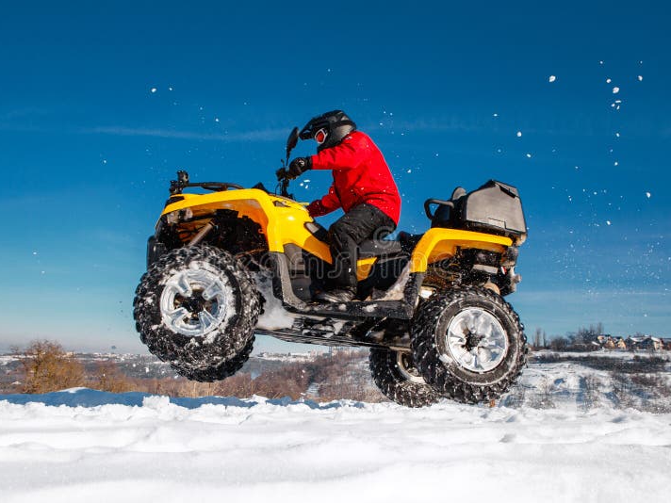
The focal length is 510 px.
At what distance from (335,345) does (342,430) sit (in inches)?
110

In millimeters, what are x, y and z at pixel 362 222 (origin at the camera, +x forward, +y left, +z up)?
(4990, -261, 280)

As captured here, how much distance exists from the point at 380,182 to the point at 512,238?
1441mm

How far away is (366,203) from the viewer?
16.9 ft

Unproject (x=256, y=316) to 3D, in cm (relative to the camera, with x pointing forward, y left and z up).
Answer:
(441, 68, -57)

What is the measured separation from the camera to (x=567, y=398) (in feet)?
237

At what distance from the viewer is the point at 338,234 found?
492cm

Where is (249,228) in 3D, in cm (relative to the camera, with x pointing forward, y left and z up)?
(514, 87, 23)

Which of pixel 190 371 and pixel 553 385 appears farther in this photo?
pixel 553 385

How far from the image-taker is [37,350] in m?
38.6

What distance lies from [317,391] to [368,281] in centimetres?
5740

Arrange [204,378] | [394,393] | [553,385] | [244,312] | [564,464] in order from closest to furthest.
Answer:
1. [564,464]
2. [244,312]
3. [204,378]
4. [394,393]
5. [553,385]

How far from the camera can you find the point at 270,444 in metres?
2.44

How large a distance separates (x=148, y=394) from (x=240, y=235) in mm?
2058

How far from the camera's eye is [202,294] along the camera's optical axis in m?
4.36

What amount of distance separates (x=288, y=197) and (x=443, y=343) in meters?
2.16

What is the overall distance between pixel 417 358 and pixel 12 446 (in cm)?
332

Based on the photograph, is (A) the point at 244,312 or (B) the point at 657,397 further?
(B) the point at 657,397

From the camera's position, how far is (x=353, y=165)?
5.13 metres

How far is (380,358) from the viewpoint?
657 cm

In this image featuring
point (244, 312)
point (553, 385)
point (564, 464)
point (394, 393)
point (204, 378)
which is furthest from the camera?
point (553, 385)

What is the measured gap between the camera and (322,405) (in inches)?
233

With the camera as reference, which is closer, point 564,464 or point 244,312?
point 564,464
